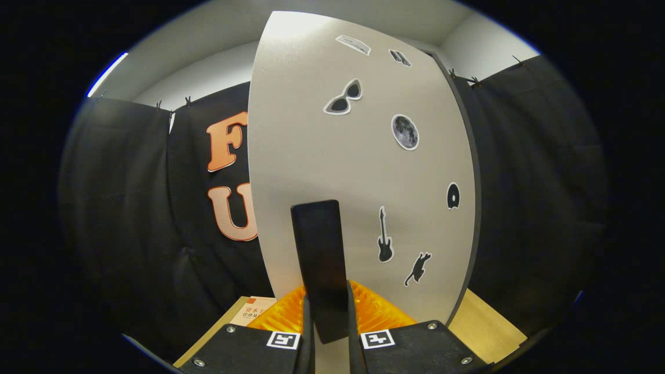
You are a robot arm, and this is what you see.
Input: Determine the distance from the dark flat handle located at (322, 265) to the cabinet door located at (360, 178). In centimeters, please. Round it. Reply in plain English.
Output: That's roughly 9 cm.
Input: The dark flat handle located at (322, 265) — depth, in centimeters? Round it. Reply in plain English.
Output: Estimated at 13 cm.
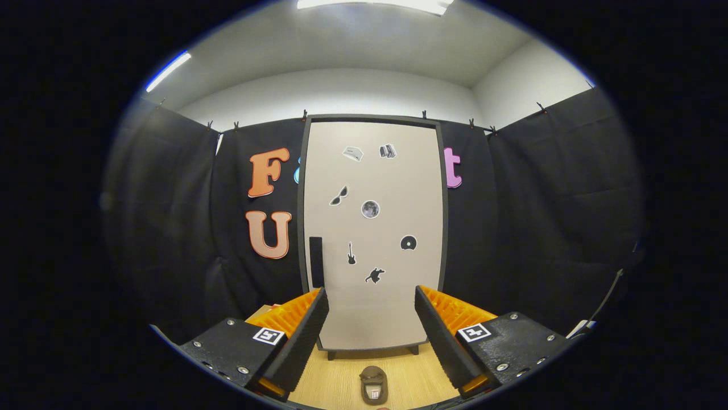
Input: Determine the distance from the dark handle located at (316, 262) to the point at (214, 219). In centimeters, please. Round it. Reply in plain English.
Output: That's roughly 79 cm.
Input: The dark handle located at (316, 262) — depth, in centimeters? Round it. Reply in plain English.
Output: Estimated at 27 cm.
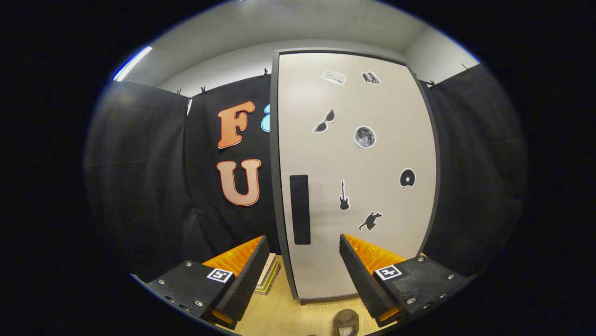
Input: Determine the distance from the shoe cabinet located at (358, 154) to the point at (315, 148). In centimeters, please. Round it. Reply in plain English.
Output: That's roughly 8 cm.
Input: The shoe cabinet located at (358, 154) — depth, in centimeters? Round it. Reply in plain English.
Output: Estimated at 27 cm.
